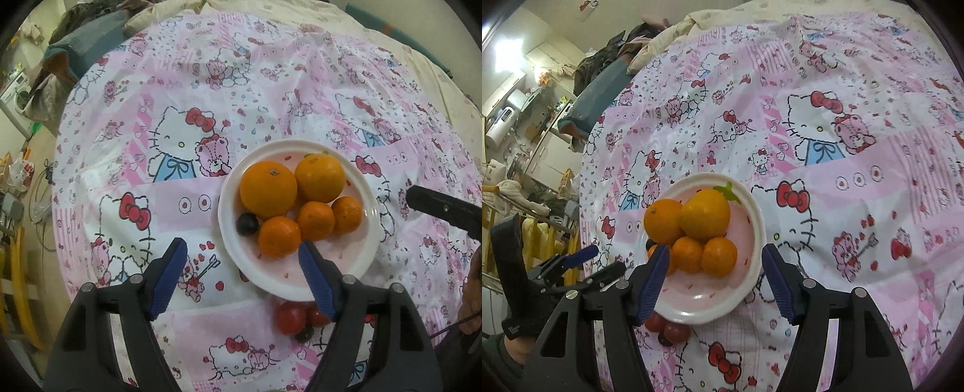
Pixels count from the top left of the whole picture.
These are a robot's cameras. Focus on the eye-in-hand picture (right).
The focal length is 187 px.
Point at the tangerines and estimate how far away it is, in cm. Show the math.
Pixel: (719, 256)
Edges: (702, 253), (736, 261)
Size in the image = √((736 - 702)² + (261 - 253)²) = 35 px
Physical size ≈ 3.6 cm
Depth = focal length × physical size / size in the image = 187 × 3.6 / 35 = 19.2 cm
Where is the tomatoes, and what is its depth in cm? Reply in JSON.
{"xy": [676, 331], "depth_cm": 18.0}
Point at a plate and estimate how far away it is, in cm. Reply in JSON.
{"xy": [754, 256], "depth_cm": 17.9}
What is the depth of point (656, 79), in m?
0.466
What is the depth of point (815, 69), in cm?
22.3
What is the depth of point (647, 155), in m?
0.358
